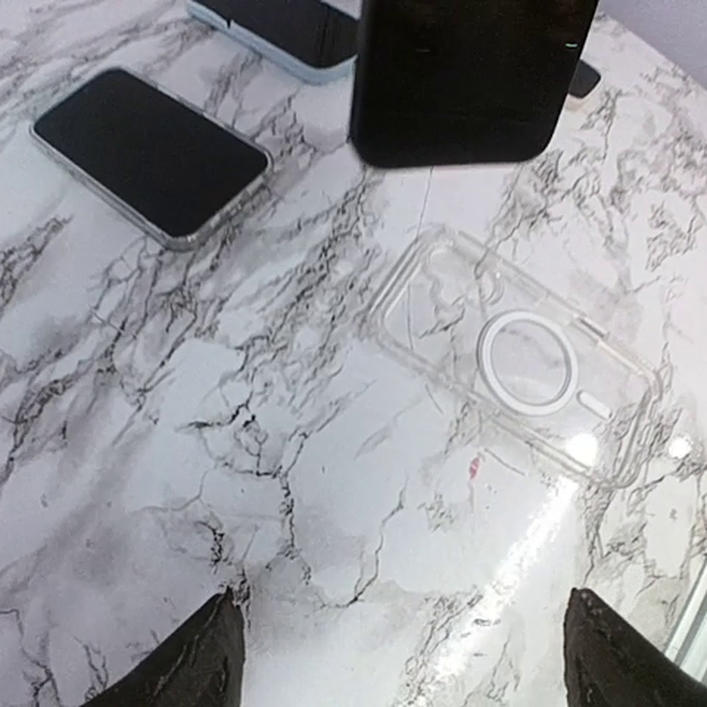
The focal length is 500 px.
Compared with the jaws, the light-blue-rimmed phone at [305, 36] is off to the left.
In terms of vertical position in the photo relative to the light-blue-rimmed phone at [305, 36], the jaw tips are further down.
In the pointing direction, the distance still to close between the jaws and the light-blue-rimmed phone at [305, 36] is 28.7 centimeters.
